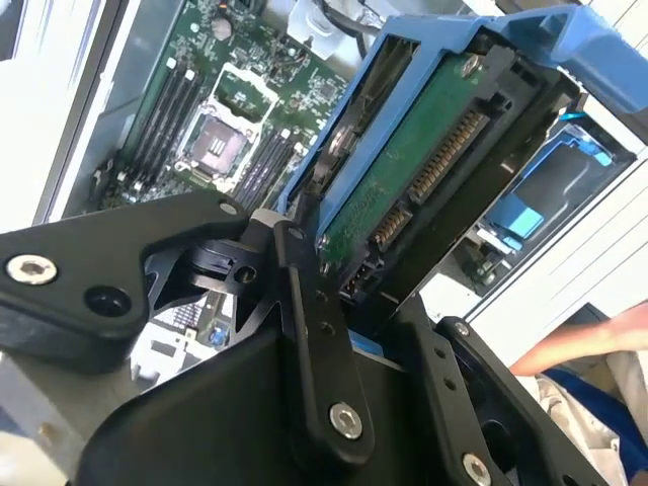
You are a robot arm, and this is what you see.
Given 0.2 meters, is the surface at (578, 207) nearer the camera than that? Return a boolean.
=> false
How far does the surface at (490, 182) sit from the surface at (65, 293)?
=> 0.094 meters
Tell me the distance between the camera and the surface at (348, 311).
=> 0.121 meters
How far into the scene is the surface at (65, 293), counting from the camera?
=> 0.065 meters
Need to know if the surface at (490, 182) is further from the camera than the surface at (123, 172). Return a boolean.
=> false
